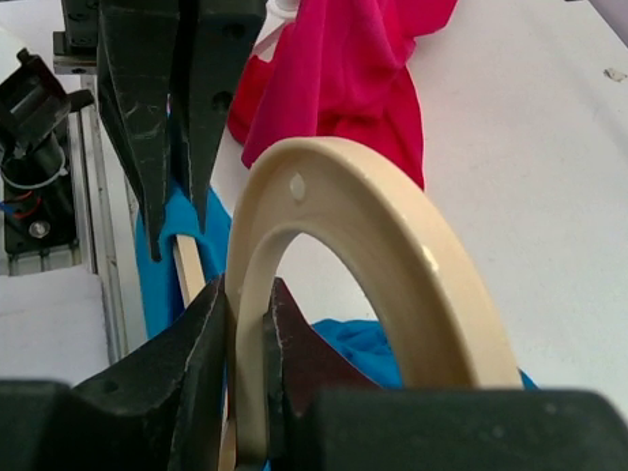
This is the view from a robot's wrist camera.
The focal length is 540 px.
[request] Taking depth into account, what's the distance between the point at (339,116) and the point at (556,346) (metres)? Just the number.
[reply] 0.325
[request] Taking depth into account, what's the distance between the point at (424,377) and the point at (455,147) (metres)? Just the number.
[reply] 0.607
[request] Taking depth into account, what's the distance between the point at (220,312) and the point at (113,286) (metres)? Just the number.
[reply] 0.431
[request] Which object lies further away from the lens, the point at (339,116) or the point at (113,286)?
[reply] point at (339,116)
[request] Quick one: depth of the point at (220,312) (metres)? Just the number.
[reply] 0.114
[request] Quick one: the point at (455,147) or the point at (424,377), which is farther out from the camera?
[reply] point at (455,147)
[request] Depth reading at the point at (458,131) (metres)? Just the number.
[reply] 0.660
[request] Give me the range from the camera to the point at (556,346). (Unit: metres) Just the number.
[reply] 0.533
